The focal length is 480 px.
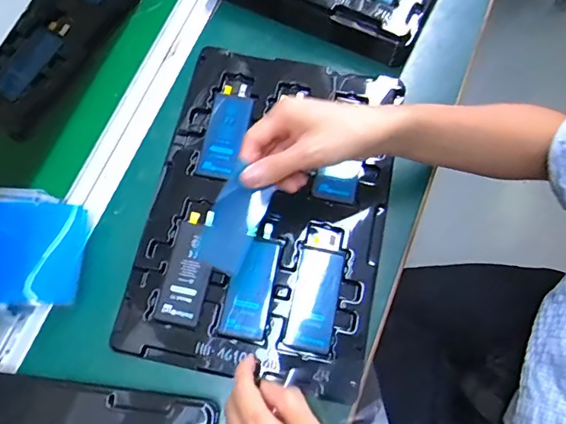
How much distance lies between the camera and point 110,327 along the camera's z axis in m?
0.459

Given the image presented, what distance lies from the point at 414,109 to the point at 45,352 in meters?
0.400

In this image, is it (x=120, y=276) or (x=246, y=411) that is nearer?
(x=246, y=411)

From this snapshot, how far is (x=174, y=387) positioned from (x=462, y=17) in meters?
0.505

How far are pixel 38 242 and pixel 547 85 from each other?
1.505 meters

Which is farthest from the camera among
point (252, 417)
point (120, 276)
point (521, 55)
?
point (521, 55)

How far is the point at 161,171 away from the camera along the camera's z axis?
0.498m

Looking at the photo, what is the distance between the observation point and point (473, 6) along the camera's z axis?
543 mm

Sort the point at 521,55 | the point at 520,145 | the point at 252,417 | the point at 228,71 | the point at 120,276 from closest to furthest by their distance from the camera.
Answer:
the point at 252,417 < the point at 520,145 < the point at 120,276 < the point at 228,71 < the point at 521,55

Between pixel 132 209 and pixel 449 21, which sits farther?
pixel 449 21

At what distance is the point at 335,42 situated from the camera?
0.539 meters

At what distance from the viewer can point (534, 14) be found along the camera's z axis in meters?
1.349

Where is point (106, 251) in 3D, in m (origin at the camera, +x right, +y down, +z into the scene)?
(-0.177, 0.040, 0.479)

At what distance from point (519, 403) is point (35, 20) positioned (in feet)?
2.077

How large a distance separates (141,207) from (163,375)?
169 millimetres

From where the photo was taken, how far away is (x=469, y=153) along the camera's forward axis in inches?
17.15

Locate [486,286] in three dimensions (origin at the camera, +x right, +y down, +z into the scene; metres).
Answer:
(0.264, 0.096, 0.620)

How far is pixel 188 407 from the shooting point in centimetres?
39.4

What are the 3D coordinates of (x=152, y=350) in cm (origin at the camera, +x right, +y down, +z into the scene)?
(-12.0, 12.8, 43.8)

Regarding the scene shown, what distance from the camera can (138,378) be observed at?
0.437 m

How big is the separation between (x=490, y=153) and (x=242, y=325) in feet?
0.912

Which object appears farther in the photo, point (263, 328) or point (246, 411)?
point (263, 328)

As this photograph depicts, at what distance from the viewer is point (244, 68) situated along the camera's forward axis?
0.526m
